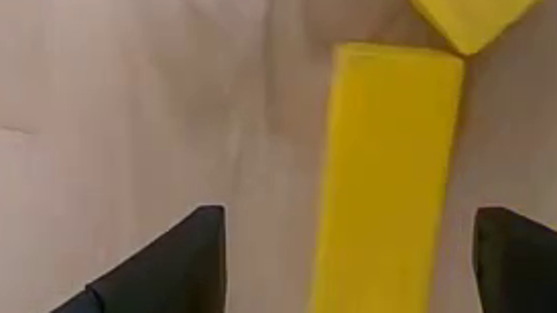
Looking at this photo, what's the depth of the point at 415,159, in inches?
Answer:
About 5.1 inches.
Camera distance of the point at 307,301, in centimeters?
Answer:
About 16.2 centimeters.
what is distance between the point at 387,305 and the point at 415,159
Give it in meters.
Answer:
About 0.032 meters.
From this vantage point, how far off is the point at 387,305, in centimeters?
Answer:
About 13.7 centimeters.
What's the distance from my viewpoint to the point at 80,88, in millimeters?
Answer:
About 149 millimeters.
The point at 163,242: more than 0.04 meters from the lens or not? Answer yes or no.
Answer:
Yes.
